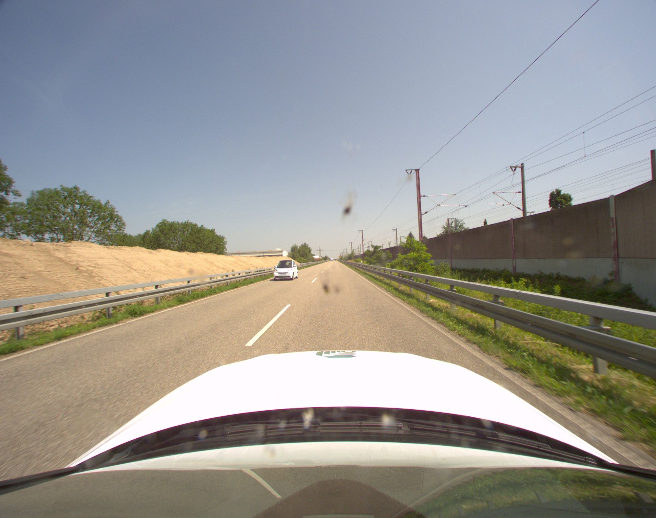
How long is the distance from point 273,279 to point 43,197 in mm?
22680

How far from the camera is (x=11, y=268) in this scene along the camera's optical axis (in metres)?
7.90

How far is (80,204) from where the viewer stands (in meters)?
23.4

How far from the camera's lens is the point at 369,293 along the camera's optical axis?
1087 centimetres

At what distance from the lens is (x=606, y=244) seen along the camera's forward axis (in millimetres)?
9162

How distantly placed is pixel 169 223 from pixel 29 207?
48.6ft

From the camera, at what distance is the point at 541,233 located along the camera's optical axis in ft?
39.3

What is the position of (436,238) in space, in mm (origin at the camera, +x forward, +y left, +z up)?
(24309, -10325, 1840)

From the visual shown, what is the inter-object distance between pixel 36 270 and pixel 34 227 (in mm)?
20279

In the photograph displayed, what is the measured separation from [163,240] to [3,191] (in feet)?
67.8

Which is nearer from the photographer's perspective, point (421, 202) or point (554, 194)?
point (421, 202)

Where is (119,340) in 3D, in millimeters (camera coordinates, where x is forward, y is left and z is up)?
(4920, 4269, -1631)

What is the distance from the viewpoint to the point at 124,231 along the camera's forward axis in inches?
1076

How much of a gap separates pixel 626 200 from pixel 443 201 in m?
21.3

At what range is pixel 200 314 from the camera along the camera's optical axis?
7.14 m

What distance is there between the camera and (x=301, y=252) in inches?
2974

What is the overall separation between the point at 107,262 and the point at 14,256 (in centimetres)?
321

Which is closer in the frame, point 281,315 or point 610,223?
point 281,315

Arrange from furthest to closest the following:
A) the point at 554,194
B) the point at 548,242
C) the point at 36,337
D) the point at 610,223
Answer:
the point at 554,194, the point at 548,242, the point at 610,223, the point at 36,337

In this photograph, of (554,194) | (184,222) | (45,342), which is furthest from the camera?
(554,194)

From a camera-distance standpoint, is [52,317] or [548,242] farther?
[548,242]

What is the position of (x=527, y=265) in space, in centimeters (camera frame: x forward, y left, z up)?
(1299, -1029, -43)

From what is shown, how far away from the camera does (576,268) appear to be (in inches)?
408
